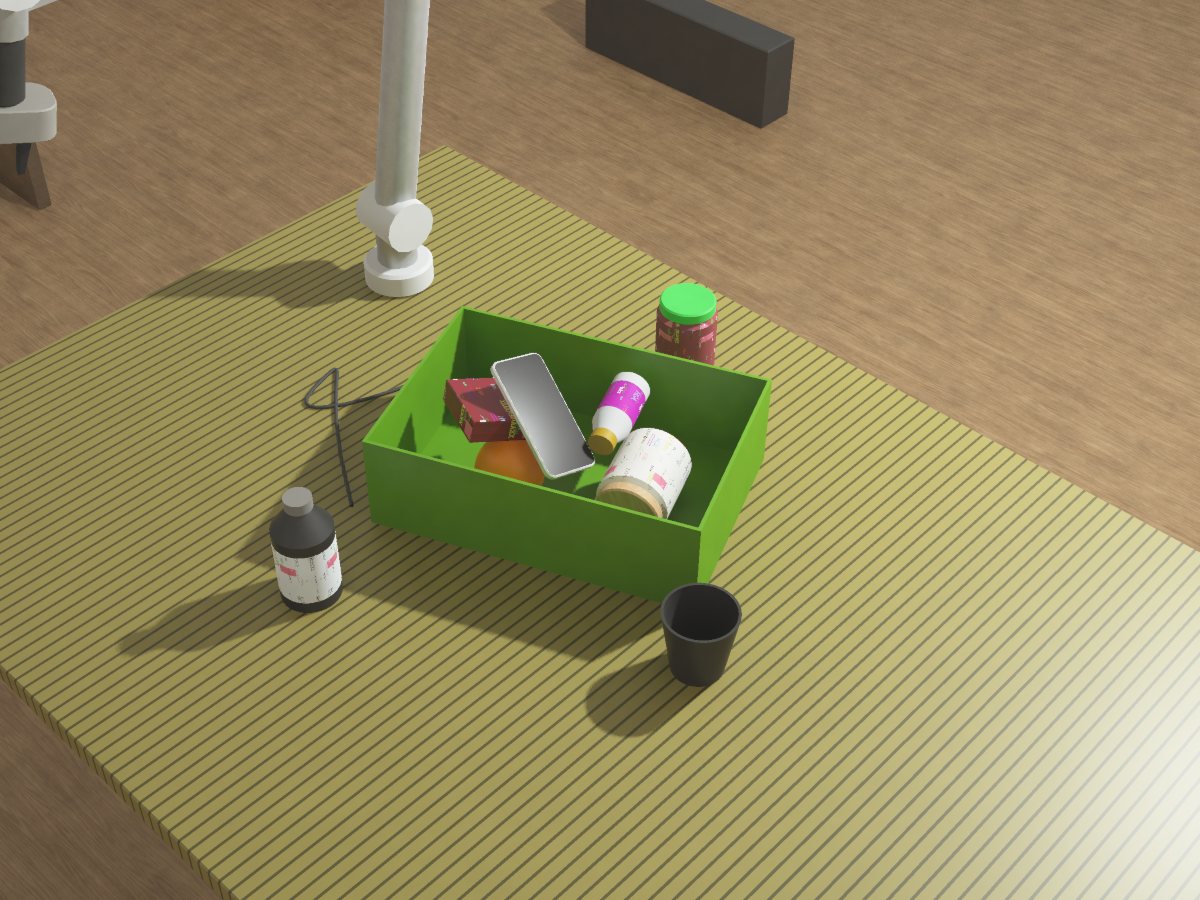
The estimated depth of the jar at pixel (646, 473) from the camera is 1.74 metres.
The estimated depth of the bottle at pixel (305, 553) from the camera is 1.64 metres.
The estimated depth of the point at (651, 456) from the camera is 1.76 metres.
